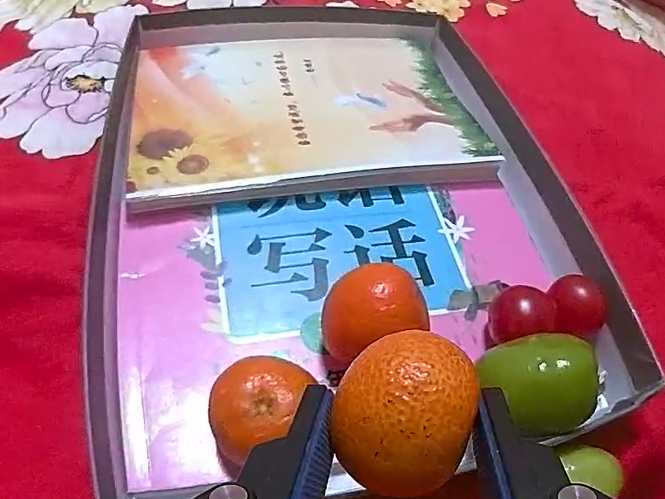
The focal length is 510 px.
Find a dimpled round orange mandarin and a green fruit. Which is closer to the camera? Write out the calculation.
Dimpled round orange mandarin: pixel (407, 398), depth ~ 10.1 cm
Green fruit: pixel (544, 376), depth ~ 17.3 cm
Compare the depths: 10.1 < 17.3
Closer to the camera: dimpled round orange mandarin
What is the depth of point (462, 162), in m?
0.273
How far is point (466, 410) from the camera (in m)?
0.108
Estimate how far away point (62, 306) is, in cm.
18.5
